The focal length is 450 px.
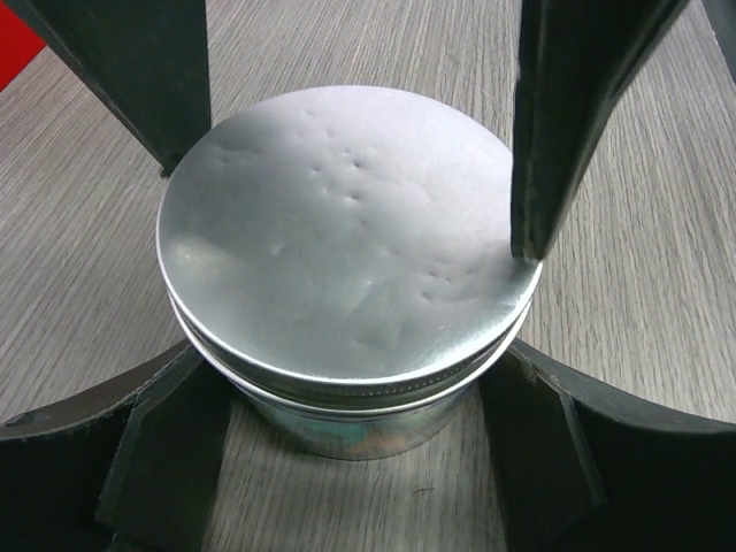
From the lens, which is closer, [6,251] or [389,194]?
[389,194]

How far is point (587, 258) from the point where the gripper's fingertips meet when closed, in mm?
95

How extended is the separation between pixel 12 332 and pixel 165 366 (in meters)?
0.096

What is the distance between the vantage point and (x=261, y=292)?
85 millimetres

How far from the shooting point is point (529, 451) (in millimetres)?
105

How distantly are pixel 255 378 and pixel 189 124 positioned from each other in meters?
0.073

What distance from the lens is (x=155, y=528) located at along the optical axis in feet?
0.294

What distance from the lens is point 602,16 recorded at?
0.146 feet

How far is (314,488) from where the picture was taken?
12.9cm

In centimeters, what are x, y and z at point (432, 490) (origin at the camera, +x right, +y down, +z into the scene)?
(1.8, 6.1, 12.9)

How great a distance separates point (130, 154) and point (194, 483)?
159 millimetres

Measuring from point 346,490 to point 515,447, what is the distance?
50 millimetres

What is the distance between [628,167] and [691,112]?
2.37 inches

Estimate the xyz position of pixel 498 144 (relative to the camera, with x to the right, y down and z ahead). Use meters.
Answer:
(0.030, -0.032, 0.106)

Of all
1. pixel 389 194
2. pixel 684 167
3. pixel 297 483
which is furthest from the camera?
pixel 684 167

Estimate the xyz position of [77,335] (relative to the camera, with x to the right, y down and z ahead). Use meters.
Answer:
(-0.102, 0.020, 0.156)

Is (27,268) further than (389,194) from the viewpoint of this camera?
Yes

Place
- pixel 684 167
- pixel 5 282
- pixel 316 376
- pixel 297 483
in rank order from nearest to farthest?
1. pixel 316 376
2. pixel 297 483
3. pixel 5 282
4. pixel 684 167

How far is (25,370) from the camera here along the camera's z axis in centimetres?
14.9

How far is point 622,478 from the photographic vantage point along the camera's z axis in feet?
0.223

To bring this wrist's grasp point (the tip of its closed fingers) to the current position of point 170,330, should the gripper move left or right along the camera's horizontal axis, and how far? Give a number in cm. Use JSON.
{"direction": "left", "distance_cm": 6.6}

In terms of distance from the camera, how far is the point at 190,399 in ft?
0.350

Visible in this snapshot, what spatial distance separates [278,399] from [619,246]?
153 millimetres

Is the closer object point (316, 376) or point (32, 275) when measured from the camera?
point (316, 376)

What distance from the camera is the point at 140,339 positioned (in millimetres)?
155

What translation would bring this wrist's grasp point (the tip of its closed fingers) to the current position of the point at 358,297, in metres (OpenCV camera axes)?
(0.001, -0.015, -0.065)

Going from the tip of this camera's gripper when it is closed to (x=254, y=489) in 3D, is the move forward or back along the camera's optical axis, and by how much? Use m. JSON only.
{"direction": "back", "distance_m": 0.020}
